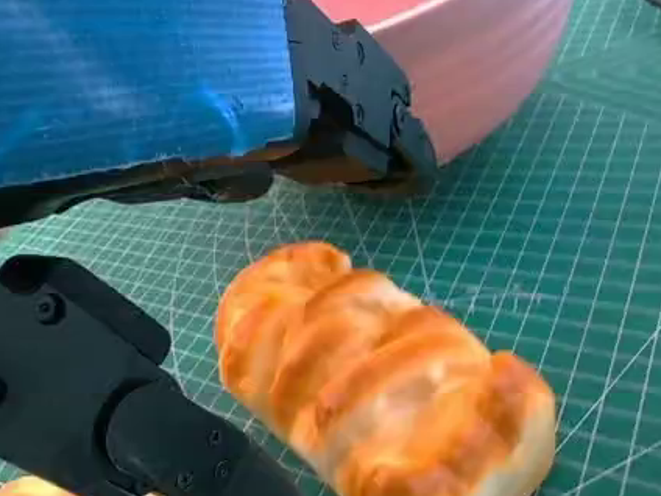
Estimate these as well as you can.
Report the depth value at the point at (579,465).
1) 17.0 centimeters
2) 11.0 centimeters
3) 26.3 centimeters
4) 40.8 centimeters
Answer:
1) 17.0 centimeters
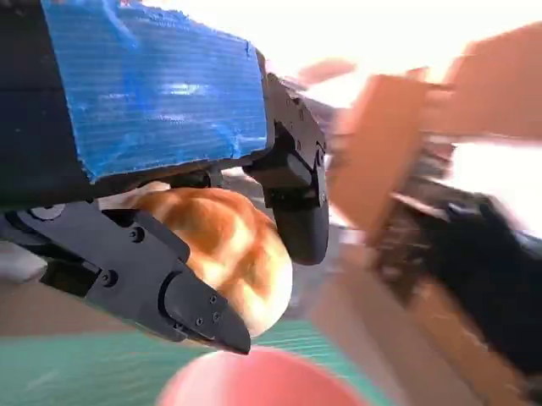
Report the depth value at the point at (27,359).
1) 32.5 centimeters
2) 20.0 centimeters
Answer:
1) 32.5 centimeters
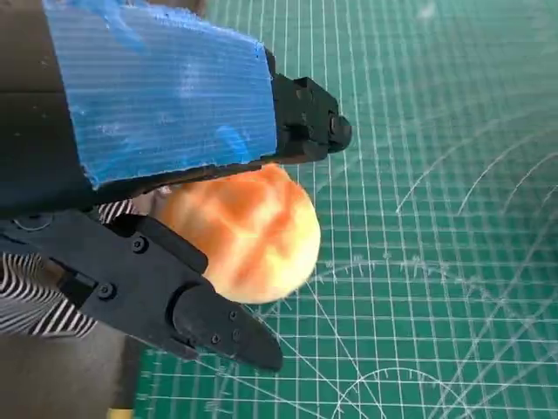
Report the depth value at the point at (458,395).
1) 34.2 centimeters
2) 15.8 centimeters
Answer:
2) 15.8 centimeters
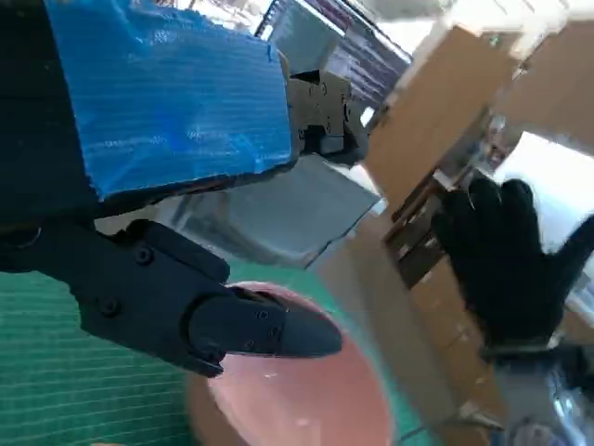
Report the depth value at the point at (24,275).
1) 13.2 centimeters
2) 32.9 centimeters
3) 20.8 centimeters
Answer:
2) 32.9 centimeters
